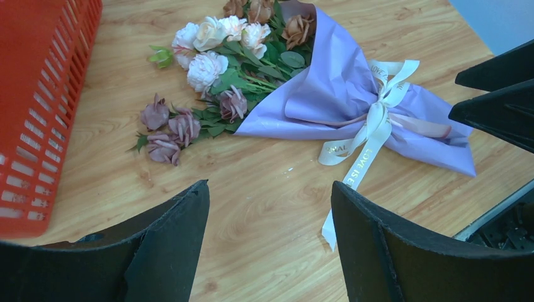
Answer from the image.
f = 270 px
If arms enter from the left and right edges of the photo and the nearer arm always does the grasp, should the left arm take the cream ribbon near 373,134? no
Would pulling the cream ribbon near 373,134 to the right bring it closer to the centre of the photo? no
